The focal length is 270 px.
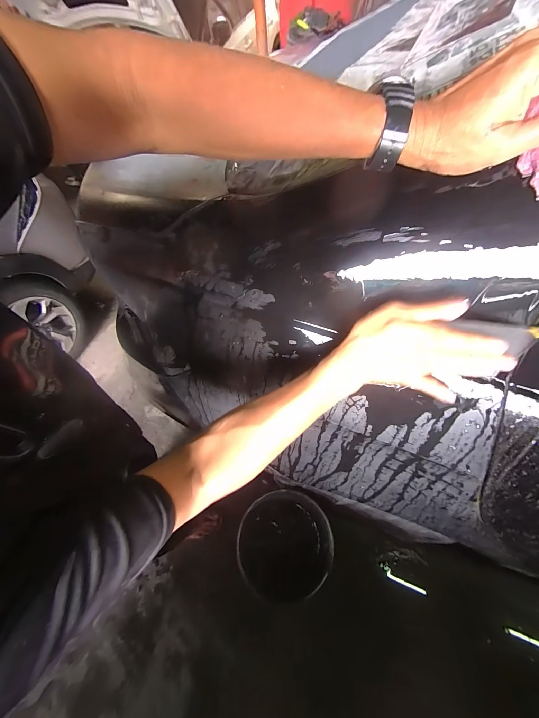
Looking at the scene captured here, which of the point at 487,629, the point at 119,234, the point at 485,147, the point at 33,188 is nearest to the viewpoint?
the point at 485,147

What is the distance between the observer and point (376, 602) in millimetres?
944

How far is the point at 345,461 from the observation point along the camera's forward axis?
49.2 cm

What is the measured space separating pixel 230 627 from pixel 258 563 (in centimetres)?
37.1

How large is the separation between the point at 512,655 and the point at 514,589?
18.5 centimetres

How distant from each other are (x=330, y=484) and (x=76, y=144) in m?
0.622

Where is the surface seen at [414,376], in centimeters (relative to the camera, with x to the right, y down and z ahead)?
(16.6, 2.0, 30.8)

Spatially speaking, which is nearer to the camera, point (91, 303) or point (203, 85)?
point (203, 85)

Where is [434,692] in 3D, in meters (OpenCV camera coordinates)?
(0.441, 0.896, 0.721)

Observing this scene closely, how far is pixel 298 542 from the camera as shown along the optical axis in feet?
2.827

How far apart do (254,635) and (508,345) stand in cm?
120.5

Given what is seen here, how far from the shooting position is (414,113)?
0.218m

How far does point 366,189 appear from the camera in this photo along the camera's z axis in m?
0.305

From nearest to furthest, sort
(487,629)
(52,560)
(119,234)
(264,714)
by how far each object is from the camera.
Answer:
(52,560)
(119,234)
(264,714)
(487,629)

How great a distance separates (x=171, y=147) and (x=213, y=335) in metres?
0.249

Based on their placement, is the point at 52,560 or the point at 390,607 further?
the point at 390,607

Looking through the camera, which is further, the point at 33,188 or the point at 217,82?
the point at 33,188

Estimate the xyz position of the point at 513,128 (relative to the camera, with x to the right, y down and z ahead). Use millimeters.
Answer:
(181, -171, 199)

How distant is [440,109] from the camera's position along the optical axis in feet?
0.702

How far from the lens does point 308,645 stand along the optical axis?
2.766 feet

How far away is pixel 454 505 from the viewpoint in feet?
1.467

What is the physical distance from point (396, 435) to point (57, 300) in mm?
1855

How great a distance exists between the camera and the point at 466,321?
10.41 inches
